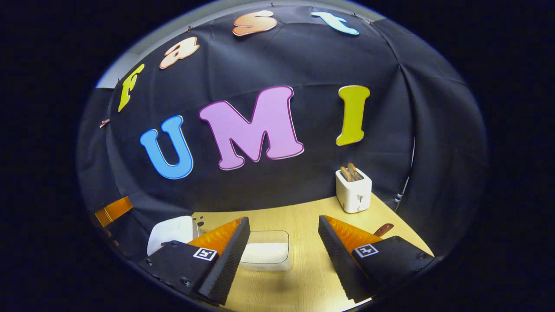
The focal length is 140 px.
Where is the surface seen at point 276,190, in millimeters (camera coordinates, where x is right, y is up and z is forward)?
(-9, -164, 651)

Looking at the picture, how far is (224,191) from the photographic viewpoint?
627mm

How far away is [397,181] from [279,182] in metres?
0.69

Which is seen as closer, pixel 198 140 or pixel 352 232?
pixel 352 232

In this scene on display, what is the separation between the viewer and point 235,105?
0.44m

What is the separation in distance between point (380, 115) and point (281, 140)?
0.49m

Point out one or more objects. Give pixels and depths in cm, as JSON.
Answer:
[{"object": "light wooden table", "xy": [303, 216], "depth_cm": 60.7}, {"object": "white boxy toaster", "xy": [354, 191], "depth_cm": 49.0}]

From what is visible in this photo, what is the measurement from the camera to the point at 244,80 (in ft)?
1.33

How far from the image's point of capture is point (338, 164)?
0.61 metres

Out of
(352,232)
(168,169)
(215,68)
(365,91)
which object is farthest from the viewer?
(168,169)

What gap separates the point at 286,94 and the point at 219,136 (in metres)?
0.30

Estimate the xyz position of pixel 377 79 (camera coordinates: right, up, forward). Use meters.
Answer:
(0.450, 0.419, 0.410)

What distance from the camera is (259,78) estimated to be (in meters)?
0.41

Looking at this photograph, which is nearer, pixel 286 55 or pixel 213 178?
pixel 286 55

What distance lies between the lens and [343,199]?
0.56 meters

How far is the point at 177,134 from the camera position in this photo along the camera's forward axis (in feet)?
1.50

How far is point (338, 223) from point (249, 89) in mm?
491

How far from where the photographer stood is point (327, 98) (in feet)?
1.50
